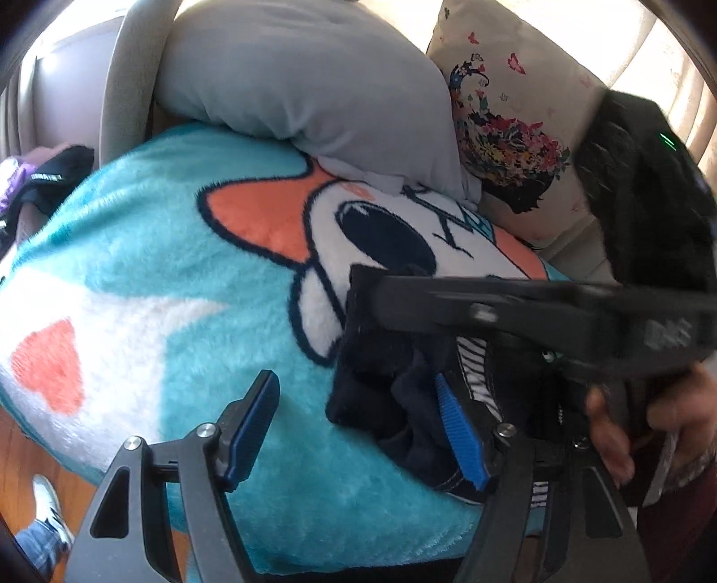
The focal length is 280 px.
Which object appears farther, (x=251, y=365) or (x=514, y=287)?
(x=251, y=365)

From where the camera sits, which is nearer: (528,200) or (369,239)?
(369,239)

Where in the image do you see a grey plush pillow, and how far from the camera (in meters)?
[304, 76], 0.189 meters

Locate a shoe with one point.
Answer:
(45, 498)

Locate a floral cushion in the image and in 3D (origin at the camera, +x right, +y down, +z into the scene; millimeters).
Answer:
(515,134), at (193, -203, 249)

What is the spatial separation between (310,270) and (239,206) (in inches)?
2.93

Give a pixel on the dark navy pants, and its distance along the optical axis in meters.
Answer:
[381, 403], 0.116 meters

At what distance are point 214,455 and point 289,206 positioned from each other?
0.184 metres

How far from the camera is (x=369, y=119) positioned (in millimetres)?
230

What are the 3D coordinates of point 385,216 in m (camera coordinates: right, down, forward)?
(0.028, -0.083, 0.260)

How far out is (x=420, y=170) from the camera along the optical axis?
304mm

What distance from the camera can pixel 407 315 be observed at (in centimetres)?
9.6

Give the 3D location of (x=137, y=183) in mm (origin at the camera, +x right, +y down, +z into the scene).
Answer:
(-162, -87, 141)

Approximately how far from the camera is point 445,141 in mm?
282

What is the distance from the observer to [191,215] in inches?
5.99

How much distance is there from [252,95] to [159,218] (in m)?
0.160

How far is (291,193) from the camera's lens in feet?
0.710

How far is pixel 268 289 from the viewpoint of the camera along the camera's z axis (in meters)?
0.152

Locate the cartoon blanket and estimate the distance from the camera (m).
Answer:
(179, 287), 0.128 m

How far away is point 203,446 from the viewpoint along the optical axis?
0.063 meters

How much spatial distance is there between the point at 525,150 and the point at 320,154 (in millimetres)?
254

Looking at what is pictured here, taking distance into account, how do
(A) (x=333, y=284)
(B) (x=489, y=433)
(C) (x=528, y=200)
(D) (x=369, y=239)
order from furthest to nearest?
(C) (x=528, y=200)
(D) (x=369, y=239)
(A) (x=333, y=284)
(B) (x=489, y=433)
